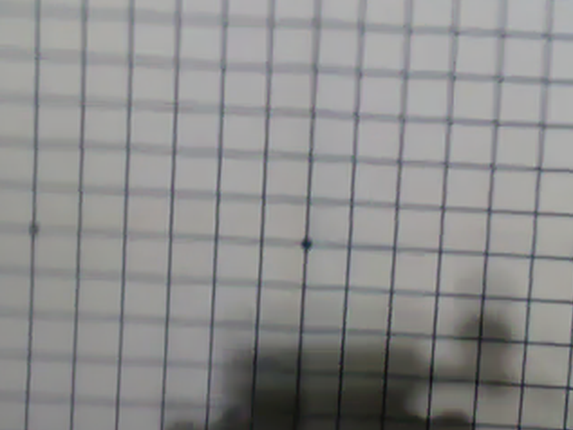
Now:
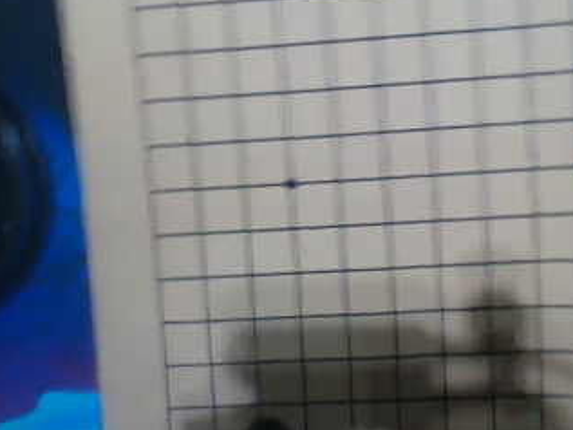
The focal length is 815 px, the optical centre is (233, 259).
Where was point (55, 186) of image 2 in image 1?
out of view
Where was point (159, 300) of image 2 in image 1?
out of view
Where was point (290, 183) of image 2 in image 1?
[27, 224]
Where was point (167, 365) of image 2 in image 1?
out of view
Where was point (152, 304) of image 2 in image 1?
out of view
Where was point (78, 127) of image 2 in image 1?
out of view
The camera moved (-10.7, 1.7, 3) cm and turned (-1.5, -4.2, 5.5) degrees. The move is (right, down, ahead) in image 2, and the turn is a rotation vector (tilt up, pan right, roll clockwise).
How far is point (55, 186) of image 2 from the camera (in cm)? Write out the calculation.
Match in image 1: out of view, so can't triangulate
Depth: about 41.6 cm
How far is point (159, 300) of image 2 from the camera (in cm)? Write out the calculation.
Match in image 1: out of view, so can't triangulate
Depth: about 41.9 cm
